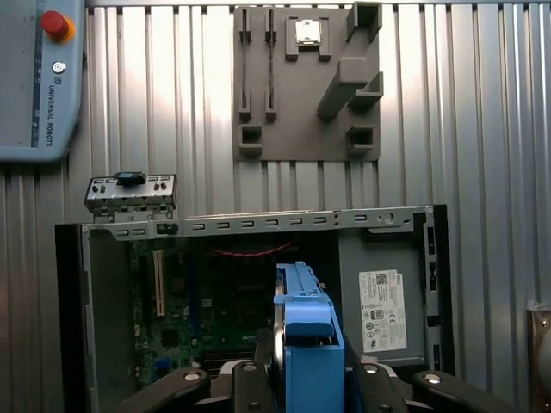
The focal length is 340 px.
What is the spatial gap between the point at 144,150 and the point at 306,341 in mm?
431

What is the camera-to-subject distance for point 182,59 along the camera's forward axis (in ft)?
1.585

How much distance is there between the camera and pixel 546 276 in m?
0.497

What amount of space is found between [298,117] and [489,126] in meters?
0.285

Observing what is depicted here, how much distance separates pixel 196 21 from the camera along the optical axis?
1.591 feet

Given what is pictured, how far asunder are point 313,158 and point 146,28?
0.997ft

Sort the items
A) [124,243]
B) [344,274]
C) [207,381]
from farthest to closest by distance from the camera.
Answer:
[124,243] → [344,274] → [207,381]

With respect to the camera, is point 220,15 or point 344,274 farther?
point 220,15

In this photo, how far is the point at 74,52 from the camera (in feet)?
1.448

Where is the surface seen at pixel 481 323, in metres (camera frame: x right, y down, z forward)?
(0.301, 0.166, 0.492)

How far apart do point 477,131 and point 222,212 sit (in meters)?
0.391

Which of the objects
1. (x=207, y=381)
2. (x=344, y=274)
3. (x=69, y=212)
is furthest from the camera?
(x=69, y=212)

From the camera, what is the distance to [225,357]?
1.491 feet

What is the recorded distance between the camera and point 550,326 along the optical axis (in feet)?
1.607

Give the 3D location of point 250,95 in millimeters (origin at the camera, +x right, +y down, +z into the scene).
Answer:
(-35, -158, 469)

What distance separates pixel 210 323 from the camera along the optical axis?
460 millimetres

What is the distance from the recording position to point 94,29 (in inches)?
18.91

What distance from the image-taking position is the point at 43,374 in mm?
469

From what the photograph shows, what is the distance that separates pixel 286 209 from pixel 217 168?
11.3 centimetres

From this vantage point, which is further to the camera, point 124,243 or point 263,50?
point 263,50

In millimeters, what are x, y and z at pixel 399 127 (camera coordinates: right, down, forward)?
(181, -120, 493)

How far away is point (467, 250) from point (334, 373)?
459mm

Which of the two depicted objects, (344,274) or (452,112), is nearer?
(344,274)
